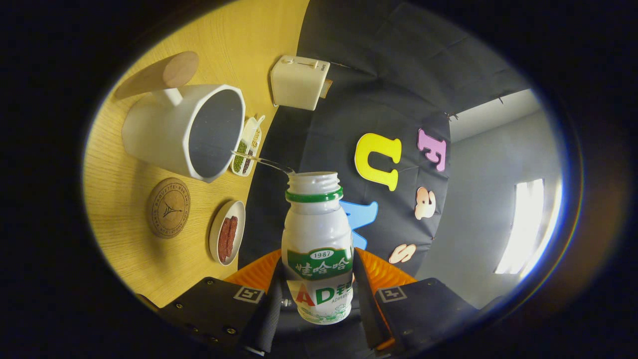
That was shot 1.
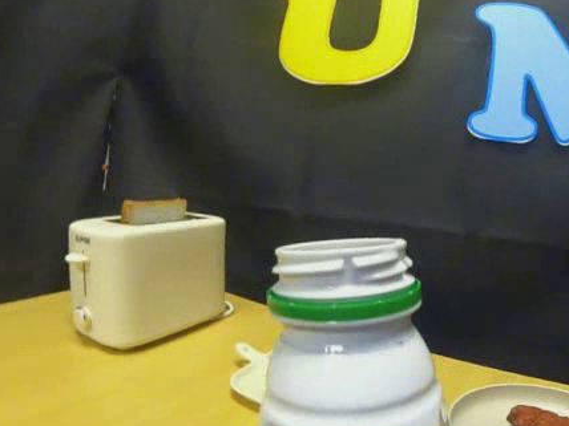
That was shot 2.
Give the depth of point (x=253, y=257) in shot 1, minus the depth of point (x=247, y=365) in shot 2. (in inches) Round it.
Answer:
9 inches
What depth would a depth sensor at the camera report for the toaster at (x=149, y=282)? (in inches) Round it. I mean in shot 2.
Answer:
23 inches
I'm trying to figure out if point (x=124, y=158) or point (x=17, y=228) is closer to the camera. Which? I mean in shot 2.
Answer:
Point (x=17, y=228)
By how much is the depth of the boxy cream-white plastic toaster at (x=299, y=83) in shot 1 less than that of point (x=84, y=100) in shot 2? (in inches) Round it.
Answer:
27 inches
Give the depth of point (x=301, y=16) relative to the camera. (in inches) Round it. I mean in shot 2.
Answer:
36 inches
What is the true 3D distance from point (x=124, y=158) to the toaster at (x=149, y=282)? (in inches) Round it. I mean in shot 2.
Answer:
29 inches
